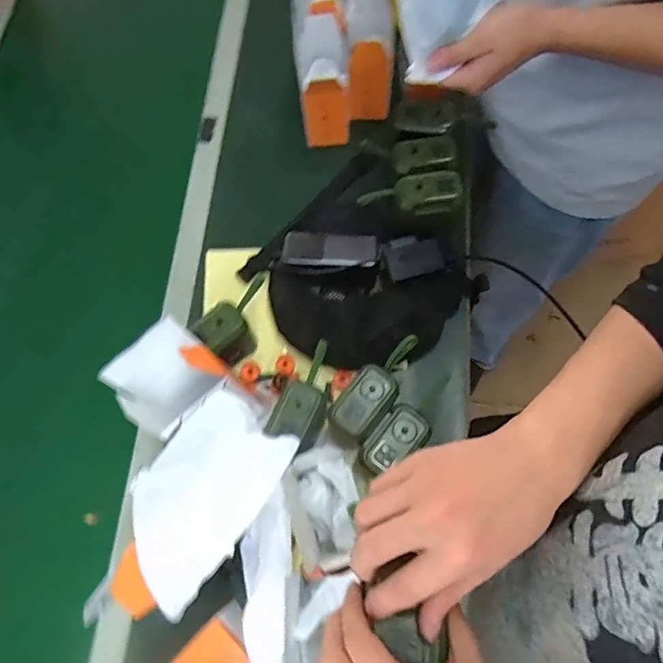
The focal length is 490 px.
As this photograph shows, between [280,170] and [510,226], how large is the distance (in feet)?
1.210

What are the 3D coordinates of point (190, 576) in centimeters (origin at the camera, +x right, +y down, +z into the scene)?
(-13.3, 23.1, 46.7)

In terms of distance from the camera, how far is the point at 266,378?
0.677 meters

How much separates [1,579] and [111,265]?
58.2 cm

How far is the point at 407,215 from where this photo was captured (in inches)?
27.29

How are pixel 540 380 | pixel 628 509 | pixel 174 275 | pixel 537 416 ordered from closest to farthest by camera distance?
pixel 628 509 → pixel 537 416 → pixel 174 275 → pixel 540 380

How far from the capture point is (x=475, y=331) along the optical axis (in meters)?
1.141

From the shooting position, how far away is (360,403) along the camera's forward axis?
0.574m

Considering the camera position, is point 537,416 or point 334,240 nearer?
point 537,416

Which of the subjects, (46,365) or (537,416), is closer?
(537,416)

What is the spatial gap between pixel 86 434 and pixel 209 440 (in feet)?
1.516

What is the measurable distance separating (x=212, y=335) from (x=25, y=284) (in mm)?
467

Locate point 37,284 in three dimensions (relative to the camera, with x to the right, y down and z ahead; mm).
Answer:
(-525, -85, 883)

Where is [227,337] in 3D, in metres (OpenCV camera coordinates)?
(-0.132, 0.007, 0.627)

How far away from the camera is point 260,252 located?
28.98 inches

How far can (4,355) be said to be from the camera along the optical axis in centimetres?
82.7

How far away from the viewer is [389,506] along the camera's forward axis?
0.928ft

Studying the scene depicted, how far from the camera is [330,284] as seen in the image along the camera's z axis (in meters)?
0.714

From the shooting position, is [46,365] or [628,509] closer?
[628,509]

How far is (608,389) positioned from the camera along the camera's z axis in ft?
1.036

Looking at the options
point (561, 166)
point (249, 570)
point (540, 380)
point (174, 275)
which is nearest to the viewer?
point (249, 570)

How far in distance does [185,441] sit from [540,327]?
3.902 ft

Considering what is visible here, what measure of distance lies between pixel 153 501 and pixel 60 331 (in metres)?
0.521
